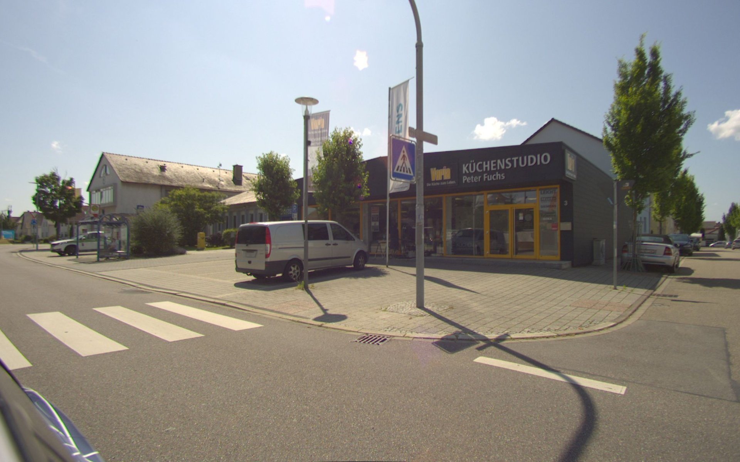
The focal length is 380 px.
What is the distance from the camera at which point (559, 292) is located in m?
9.93

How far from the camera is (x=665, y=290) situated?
10678mm

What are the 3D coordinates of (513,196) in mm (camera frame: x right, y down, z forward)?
(6920, -1472, 17779)

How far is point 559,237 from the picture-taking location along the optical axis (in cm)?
1448

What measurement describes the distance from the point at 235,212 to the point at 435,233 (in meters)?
23.8

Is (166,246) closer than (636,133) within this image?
No

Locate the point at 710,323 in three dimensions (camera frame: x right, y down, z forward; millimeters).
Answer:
(5938, 1570, 6603)

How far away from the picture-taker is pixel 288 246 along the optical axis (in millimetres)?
11640

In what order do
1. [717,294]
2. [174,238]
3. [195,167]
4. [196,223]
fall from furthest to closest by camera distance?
[195,167]
[196,223]
[174,238]
[717,294]

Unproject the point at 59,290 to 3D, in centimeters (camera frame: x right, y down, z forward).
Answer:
(-869, 169, 1095)

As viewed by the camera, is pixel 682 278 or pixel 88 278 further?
pixel 88 278

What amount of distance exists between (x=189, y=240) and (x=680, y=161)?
113 ft

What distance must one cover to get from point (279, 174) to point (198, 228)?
1841 centimetres

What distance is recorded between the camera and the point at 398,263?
16.9 meters

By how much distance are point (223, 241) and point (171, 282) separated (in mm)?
22077

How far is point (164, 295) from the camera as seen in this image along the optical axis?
10345 millimetres

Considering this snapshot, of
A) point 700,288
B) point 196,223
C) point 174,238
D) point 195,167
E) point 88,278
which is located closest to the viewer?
point 700,288

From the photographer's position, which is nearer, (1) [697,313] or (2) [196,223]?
(1) [697,313]

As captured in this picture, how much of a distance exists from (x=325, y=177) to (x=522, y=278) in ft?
26.5

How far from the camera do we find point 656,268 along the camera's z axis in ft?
46.4

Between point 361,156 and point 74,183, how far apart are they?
38.6 m

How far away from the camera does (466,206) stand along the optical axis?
22756 mm

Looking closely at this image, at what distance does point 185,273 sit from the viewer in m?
15.3
